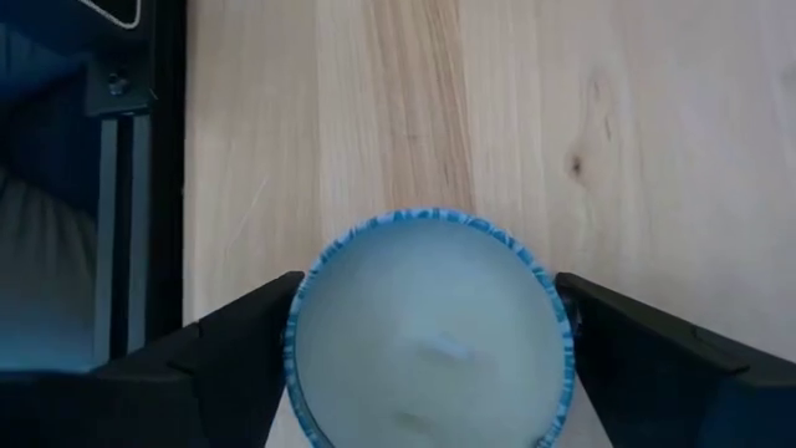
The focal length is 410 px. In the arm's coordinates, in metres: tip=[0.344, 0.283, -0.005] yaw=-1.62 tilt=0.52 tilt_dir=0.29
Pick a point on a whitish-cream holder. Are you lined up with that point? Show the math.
Whitish-cream holder: at (429, 335)
Spot straight below the gripper: (435, 290)
Error right in the image ≈ -0.001 m
Error up in the image ≈ -0.010 m
Image right, in the arm's axes = (cos(yaw), sin(yaw)) = (cos(-1.62), sin(-1.62)) = (-0.049, -0.999)
Image up, in the arm's axes = (-sin(yaw), cos(yaw)) = (0.999, -0.049)
Move = error right · image right + error up · image up = -0.001 · (-0.049, -0.999) + (-0.010) · (0.999, -0.049) = (-0.010, 0.001) m
Target = tip + move = (0.344, 0.283) + (-0.010, 0.001) = (0.334, 0.284) m
Distance to move = √((-0.010)² + 0.001²) = 0.010 m
Lined up (within 0.02 m)? 0.010 < 0.02, so yes
